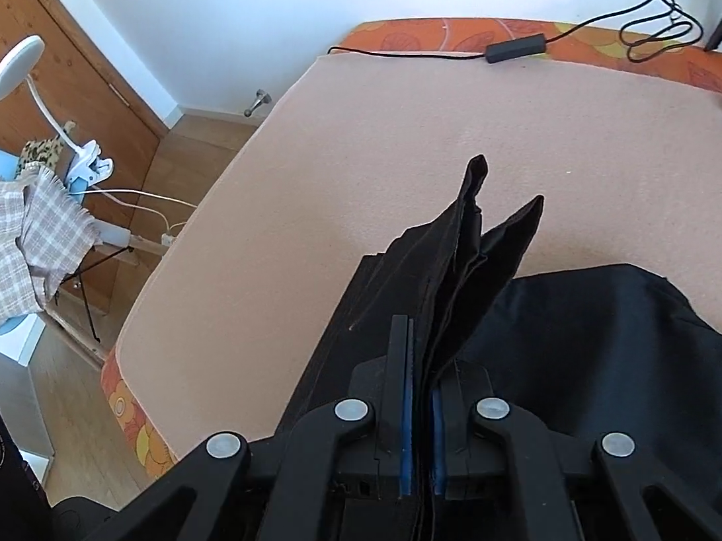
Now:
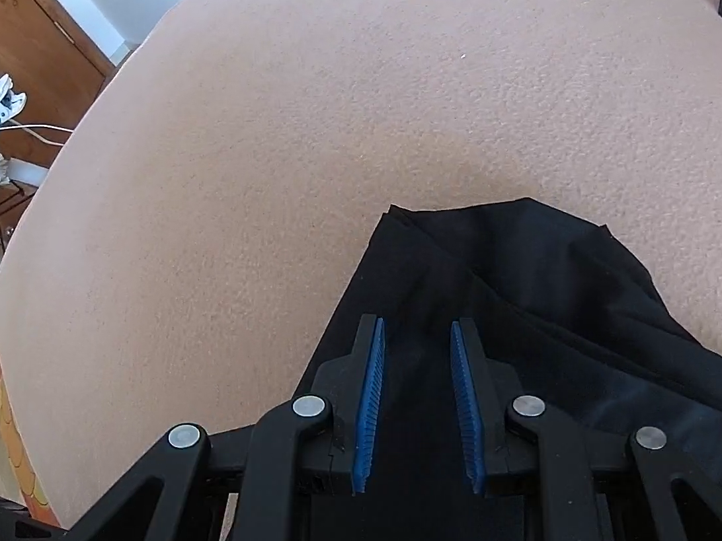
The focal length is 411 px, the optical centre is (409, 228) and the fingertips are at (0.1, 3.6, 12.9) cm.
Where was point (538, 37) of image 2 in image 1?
[604, 142]
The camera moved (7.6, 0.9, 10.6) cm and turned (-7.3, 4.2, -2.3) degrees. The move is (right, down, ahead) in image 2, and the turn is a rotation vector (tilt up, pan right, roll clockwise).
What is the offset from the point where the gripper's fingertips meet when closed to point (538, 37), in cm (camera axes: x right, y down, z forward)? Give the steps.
In image 1: (604, 142)
Lens distortion: too large to triangulate
Estimated depth ≈ 19.1 cm
Right of the camera ≈ 6.7 cm
Down from the camera ≈ -10.0 cm
Offset = (right, down, depth) − fingertips = (6.7, -10.0, 19.1) − (0.1, 3.6, 12.9) = (6.6, -13.6, 6.2) cm
Would closing now pinch that exact spot? no
